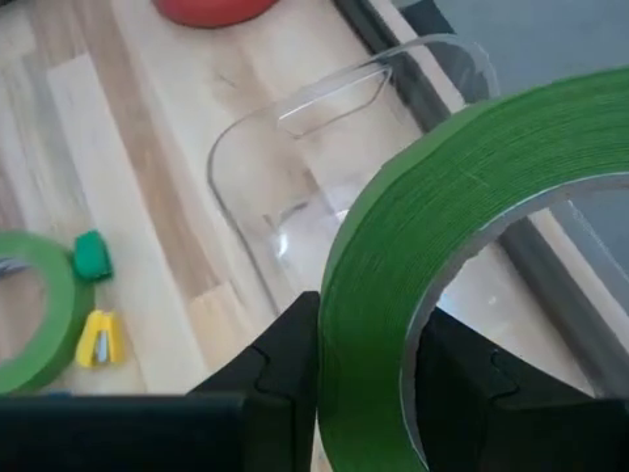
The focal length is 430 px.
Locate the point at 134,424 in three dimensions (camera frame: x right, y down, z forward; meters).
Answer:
(-0.015, 0.016, 0.036)

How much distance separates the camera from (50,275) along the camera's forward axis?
30.4 cm

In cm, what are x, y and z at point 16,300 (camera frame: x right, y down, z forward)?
(-22.8, 5.0, 32.7)

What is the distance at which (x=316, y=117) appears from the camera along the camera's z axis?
353 mm

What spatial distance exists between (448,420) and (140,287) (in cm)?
29.1

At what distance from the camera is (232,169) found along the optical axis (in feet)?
1.14

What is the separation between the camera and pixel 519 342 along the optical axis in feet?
0.92

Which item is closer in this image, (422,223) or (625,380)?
(422,223)

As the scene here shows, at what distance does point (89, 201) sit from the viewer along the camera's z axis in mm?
349

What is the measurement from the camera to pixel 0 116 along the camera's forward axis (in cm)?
38.8

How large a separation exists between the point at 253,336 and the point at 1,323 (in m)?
0.19

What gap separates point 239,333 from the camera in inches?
11.87

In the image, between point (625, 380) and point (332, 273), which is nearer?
point (332, 273)

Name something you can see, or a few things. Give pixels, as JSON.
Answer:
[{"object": "green tape ring", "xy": [518, 249]}]

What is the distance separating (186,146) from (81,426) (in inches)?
13.58

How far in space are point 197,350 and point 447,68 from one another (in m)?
0.29

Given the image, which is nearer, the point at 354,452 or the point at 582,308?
the point at 354,452

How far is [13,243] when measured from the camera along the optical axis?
1.037 ft
